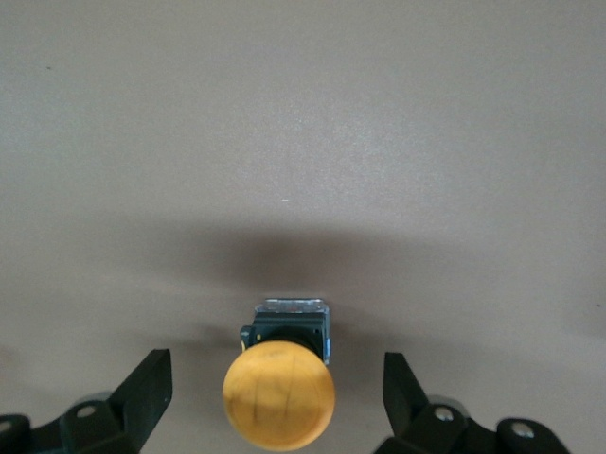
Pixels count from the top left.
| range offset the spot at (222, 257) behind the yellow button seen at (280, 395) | 7.6 cm |
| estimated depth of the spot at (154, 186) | 19.8 cm |
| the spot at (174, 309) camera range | 20.3 cm |
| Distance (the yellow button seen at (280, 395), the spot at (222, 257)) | 9.4 cm |
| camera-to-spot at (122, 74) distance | 19.5 cm |
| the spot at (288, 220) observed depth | 19.8 cm |
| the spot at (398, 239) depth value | 19.7 cm |
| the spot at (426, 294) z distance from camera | 19.9 cm |
